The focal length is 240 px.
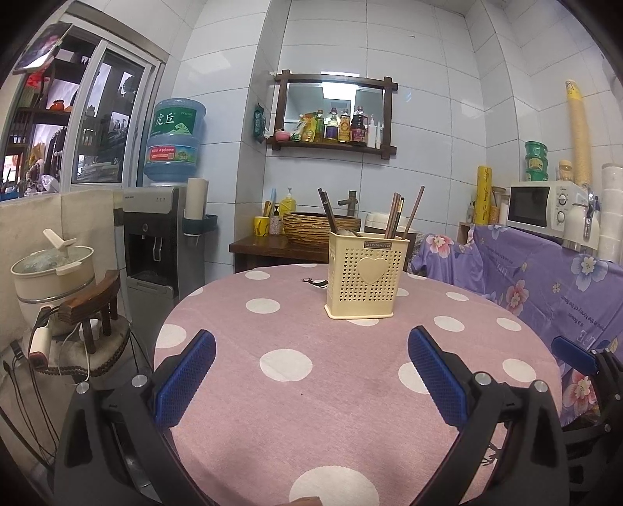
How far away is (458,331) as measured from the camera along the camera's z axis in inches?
15.07

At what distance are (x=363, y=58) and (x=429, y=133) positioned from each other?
673 mm

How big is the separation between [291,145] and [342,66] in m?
0.675

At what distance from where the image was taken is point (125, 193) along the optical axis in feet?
2.543

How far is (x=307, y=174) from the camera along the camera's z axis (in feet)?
4.473

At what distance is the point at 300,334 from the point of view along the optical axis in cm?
36.8

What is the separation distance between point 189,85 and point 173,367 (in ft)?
4.728

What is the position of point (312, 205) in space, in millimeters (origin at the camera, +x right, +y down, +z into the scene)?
(5, -335, 1403)

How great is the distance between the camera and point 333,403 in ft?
0.740

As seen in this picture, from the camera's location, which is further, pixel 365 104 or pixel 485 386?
pixel 365 104

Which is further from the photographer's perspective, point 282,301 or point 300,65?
point 300,65

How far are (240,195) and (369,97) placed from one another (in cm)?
101.0

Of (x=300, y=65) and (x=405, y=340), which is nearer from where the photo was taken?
(x=405, y=340)

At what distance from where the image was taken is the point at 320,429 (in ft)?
0.617

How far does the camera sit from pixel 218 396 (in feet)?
0.707

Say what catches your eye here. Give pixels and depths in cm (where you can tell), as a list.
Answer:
- cream perforated utensil holder (365, 273): 41.0 cm
- round pink polka-dot table (296, 409): 21.3 cm
- white microwave (544, 206)
- small wooden chair (93, 308)
- basket (311, 226): 101.0 cm
- water dispenser (159, 241)

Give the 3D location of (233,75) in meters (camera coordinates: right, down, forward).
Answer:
(-0.393, -0.934, 0.883)

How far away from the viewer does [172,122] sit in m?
0.743
